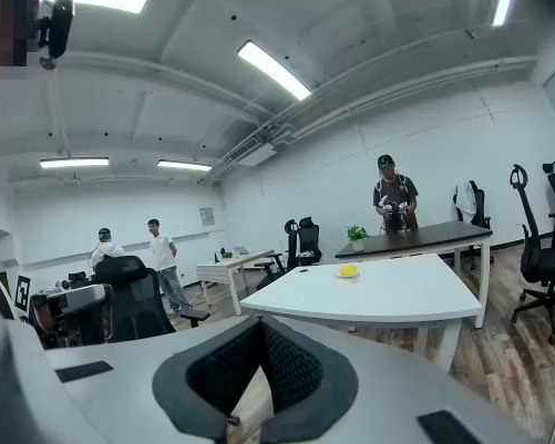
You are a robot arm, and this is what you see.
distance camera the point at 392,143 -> 2.58 m
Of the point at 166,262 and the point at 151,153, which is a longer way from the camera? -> The point at 151,153
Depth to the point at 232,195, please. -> 5.30 m
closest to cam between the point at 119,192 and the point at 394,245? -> The point at 394,245
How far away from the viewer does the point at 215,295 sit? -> 3.23 m
